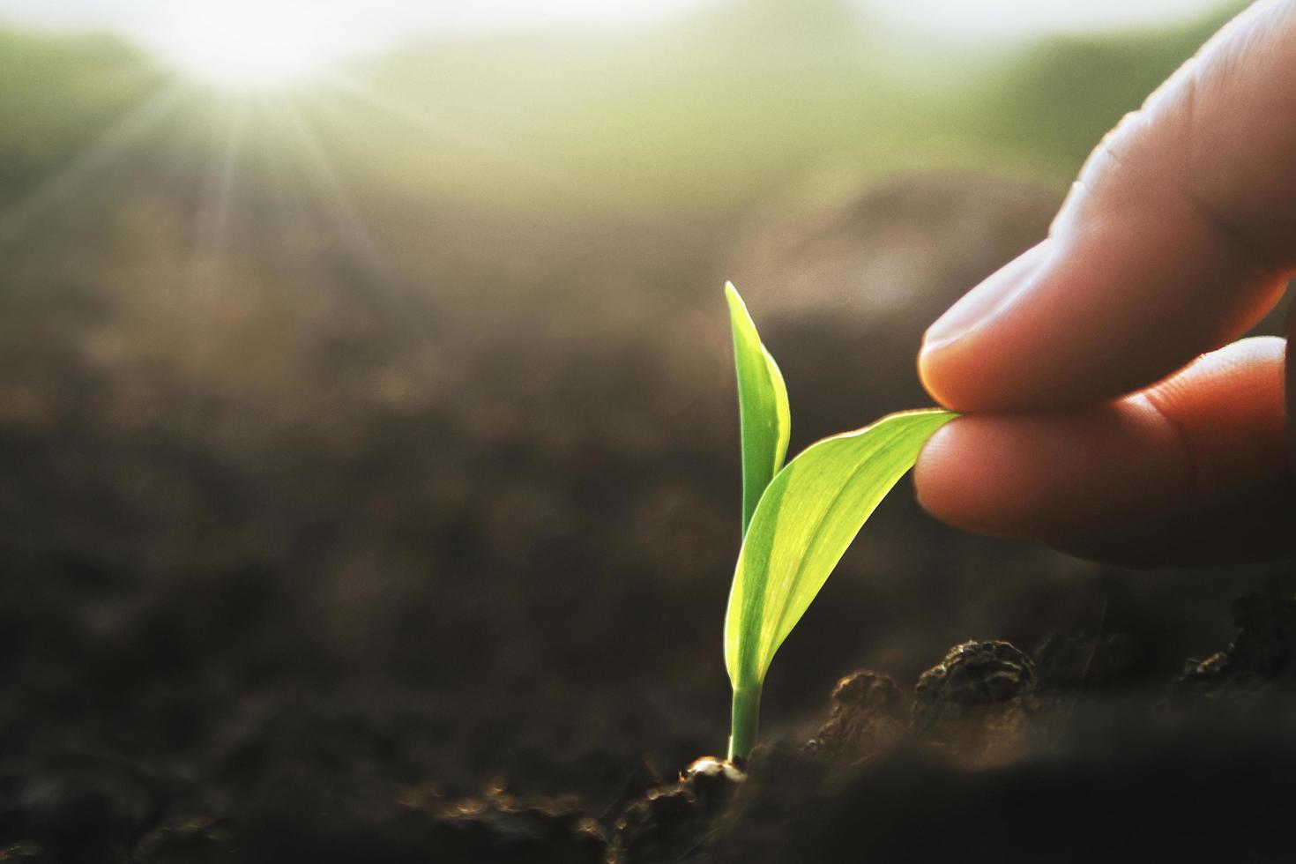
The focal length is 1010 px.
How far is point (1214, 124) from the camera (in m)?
0.074
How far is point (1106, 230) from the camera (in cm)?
8.2
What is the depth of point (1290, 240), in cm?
7.8
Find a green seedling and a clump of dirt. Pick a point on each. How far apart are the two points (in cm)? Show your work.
Green seedling: at (794, 513), depth ≈ 8.1 cm
Clump of dirt: at (976, 700), depth ≈ 7.9 cm
Difference in the image plane ≈ 2.0 cm
Depth difference = 8.1 - 7.9 = 0.2 cm
Distance = √(difference in the image plane² + depth difference²) = √(2.0² + 0.2²) = 2.0 cm
